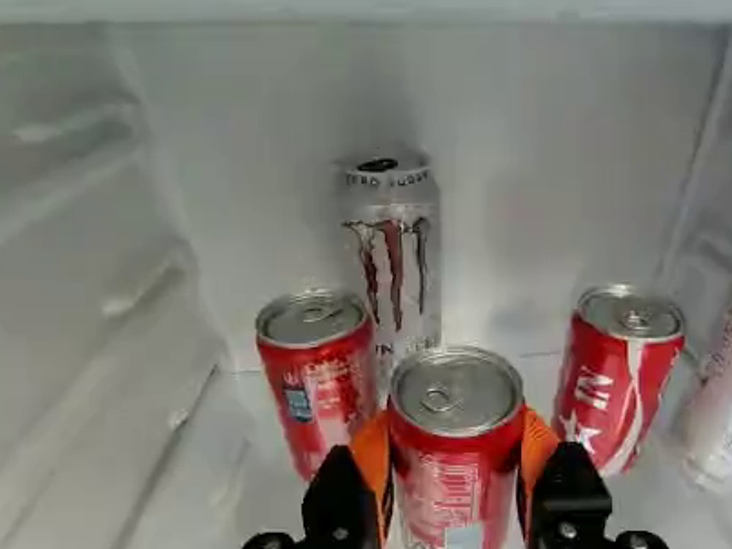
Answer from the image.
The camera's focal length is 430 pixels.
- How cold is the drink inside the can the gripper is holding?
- The photo can't show how cold the drink is.
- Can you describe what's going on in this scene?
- A gripper with orange and black fingers is around a can inside what looks like a white refrigerator compartment. Two similar red cans stand to either side, and a taller pale can with claw-like marks is behind them. Part of another pale container shows at the right edge.
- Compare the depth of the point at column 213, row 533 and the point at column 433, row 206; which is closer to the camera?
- The point at column 433, row 206
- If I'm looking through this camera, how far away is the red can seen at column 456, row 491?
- 15.5 cm
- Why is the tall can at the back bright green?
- The tall can at the back isn't green; it's whitish-silver with dark and reddish claw-like marks.
